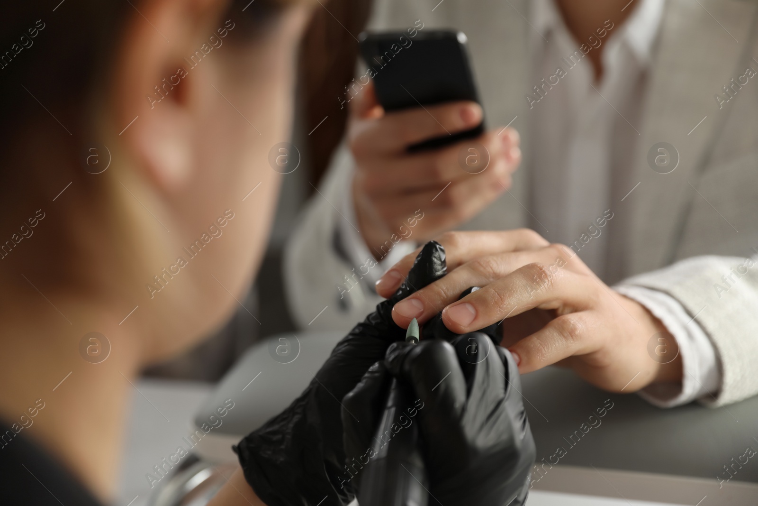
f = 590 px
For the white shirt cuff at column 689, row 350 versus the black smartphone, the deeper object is the black smartphone.
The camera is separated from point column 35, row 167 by 20.9in.
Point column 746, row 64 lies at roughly 18.8in from the camera.
